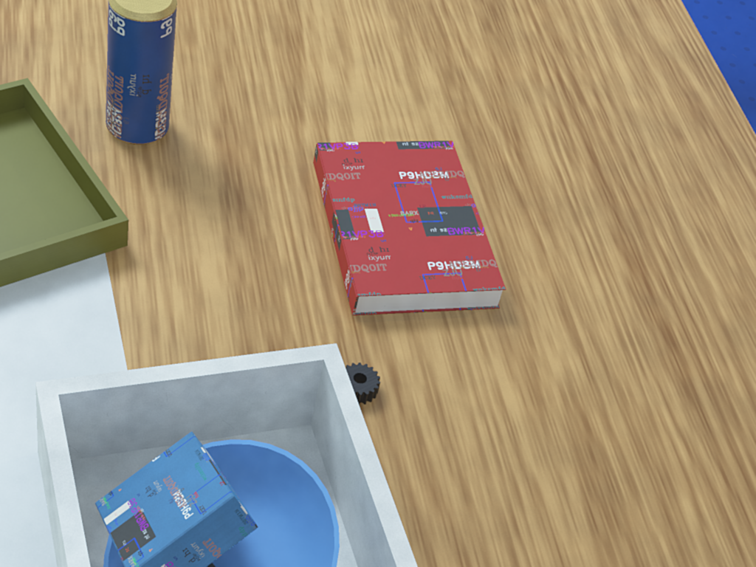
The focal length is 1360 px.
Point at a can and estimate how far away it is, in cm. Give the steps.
Position in the image: (139, 69)
Opposite edges: (107, 71), (172, 72)
Size in pixels = sqrt((172 - 107)^2 + (72 - 71)^2) = 65 px
True size: about 5.2 cm
Depth = focal length * true size / size in pixels = 1360 * 5.2 / 65 = 108.8 cm
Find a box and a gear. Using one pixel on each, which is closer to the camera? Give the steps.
Box: at (176, 511), depth: about 77.9 cm
Gear: at (363, 382), depth: about 100.0 cm
Compare the depths: 77.9 < 100.0
Answer: box
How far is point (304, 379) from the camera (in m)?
0.924
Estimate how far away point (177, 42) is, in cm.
124.8
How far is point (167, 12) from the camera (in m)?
1.058
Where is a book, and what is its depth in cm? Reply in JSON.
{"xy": [406, 228], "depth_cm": 109.3}
